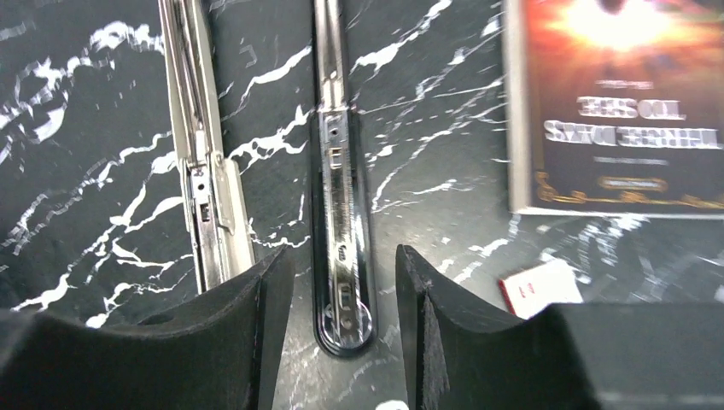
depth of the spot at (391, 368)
roughly 22.4 cm
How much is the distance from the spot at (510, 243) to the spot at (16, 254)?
roughly 32.0 cm
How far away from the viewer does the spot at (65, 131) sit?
roughly 25.2 cm
